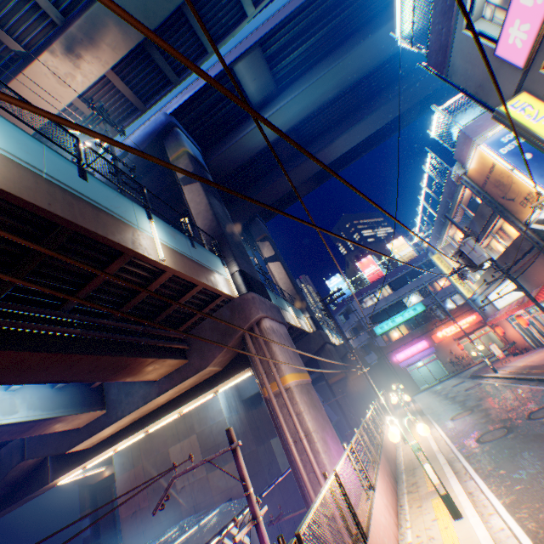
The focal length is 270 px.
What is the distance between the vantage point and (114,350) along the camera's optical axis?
9.79 metres

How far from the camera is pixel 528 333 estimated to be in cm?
2250

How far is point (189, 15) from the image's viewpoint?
51.8 feet

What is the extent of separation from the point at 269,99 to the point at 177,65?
7838 millimetres

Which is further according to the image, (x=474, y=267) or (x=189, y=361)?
(x=474, y=267)

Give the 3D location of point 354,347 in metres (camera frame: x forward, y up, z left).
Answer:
(43.19, -11.94, -13.16)

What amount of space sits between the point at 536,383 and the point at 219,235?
18.6 metres

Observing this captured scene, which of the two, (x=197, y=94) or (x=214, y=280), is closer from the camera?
(x=214, y=280)

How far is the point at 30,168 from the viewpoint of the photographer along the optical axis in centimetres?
629

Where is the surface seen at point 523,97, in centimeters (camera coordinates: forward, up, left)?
(838, 538, -774)

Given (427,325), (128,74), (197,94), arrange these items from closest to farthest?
(128,74) < (197,94) < (427,325)

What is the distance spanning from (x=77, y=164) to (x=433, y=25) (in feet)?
43.0

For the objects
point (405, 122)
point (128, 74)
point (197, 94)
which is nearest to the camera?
point (128, 74)

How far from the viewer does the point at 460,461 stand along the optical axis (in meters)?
9.91

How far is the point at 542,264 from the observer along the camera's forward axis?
16469 millimetres

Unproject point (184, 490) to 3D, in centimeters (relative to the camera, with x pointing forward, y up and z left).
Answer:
(2150, -1730, 695)

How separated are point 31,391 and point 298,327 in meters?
16.5

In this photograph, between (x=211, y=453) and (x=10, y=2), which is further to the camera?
(x=211, y=453)

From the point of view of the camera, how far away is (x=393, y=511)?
7.76 metres

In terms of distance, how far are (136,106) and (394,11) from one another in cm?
2076

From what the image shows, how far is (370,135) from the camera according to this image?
104 feet

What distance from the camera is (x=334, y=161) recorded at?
32.6 metres

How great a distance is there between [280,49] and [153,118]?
1113 cm
